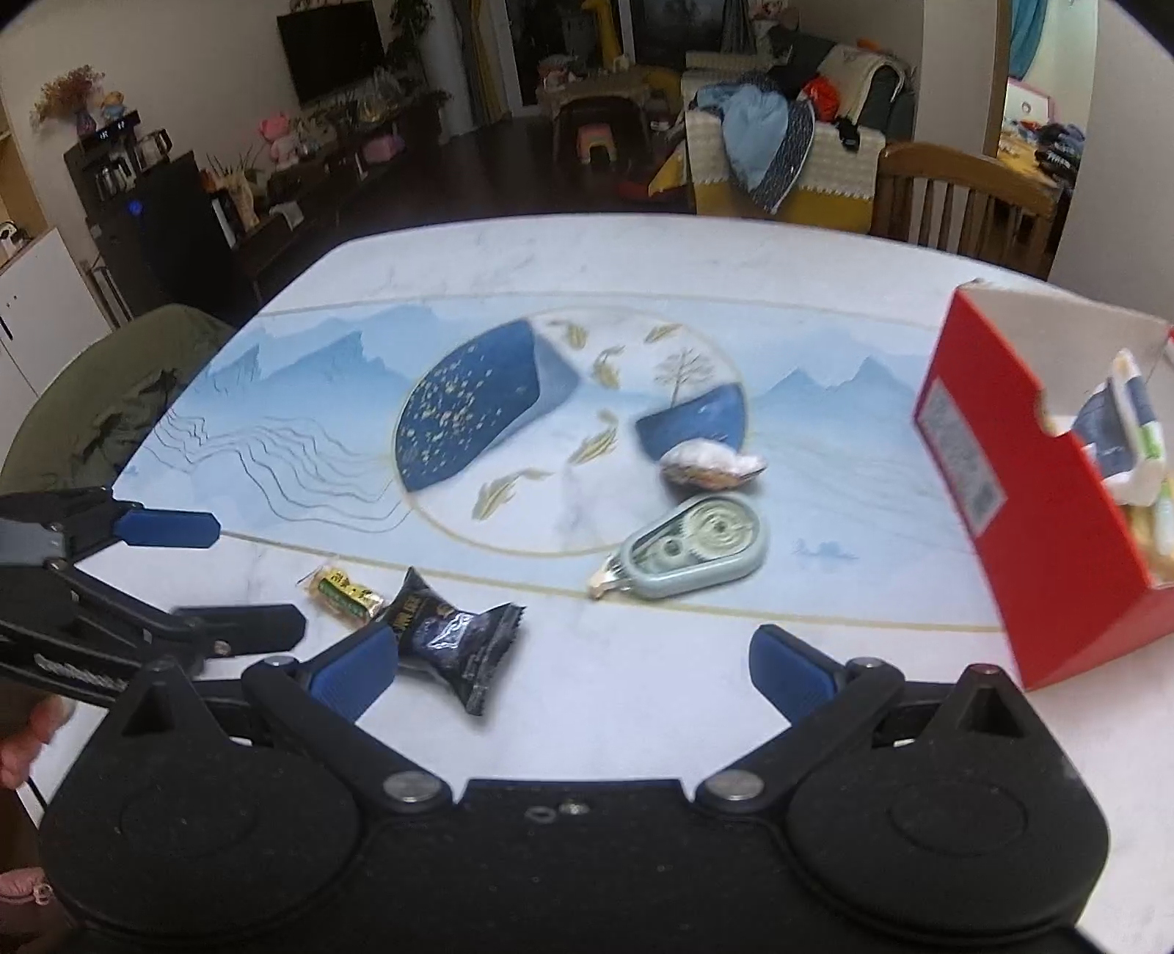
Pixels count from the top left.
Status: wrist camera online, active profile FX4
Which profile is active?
FX4
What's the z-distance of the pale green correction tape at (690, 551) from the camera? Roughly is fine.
Seen from the camera, the pale green correction tape at (690, 551) lies at a depth of 27 cm.
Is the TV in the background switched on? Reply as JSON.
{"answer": "no"}
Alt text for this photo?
A black gripper with blue tips faces wrapped snacks, a correction tape and a red box on a table with a blue landscape design.
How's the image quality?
Slightly soft and grainy, indoor lighting
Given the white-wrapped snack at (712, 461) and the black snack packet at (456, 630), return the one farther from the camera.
Of the white-wrapped snack at (712, 461) and the black snack packet at (456, 630), the one with the larger depth is the white-wrapped snack.
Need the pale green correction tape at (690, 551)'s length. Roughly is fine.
Tip to tip, the pale green correction tape at (690, 551) measures about 9 cm.
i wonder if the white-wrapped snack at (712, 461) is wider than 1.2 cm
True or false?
True.
